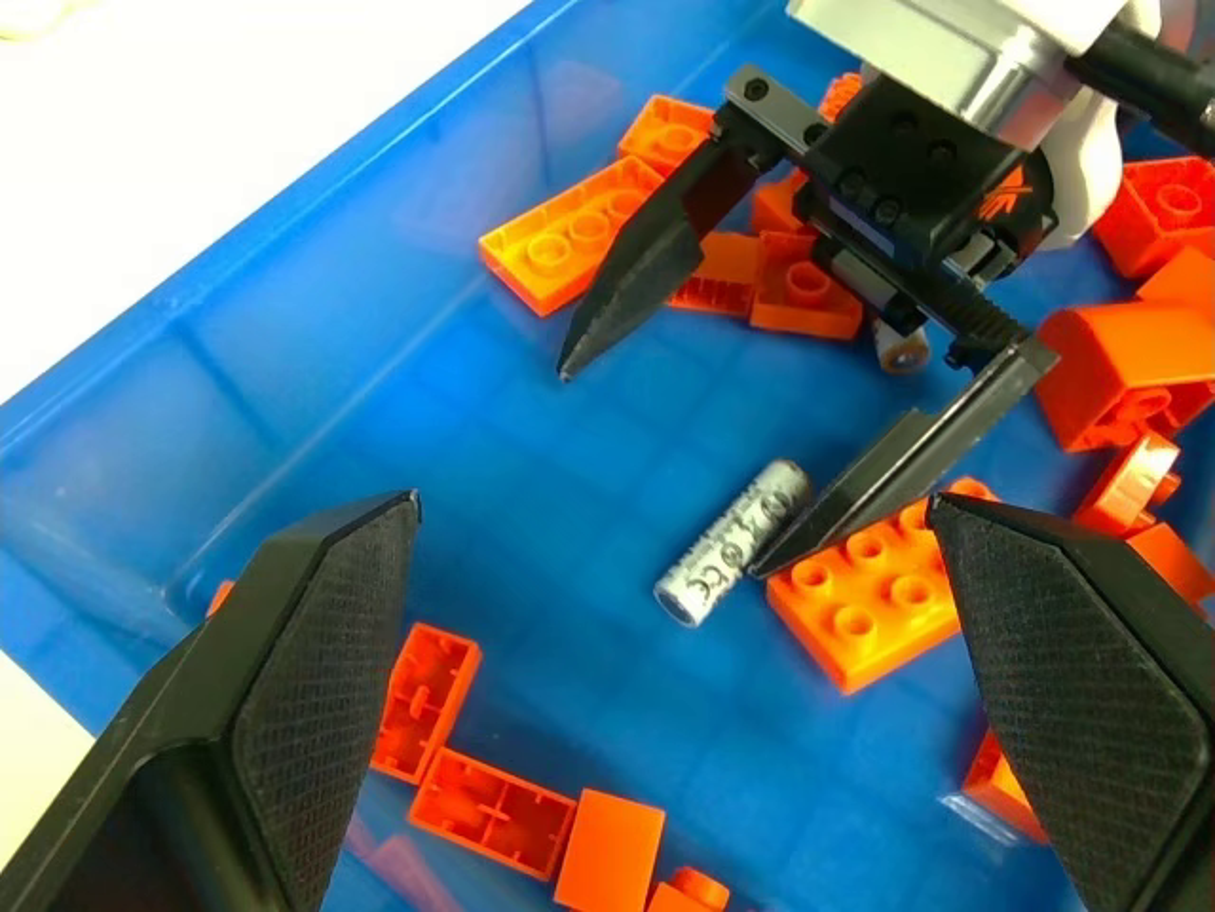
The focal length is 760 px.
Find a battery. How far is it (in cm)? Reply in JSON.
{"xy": [710, 569], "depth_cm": 17.6}
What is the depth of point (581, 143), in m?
0.243
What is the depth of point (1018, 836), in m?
0.155
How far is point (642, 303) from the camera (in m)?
0.200
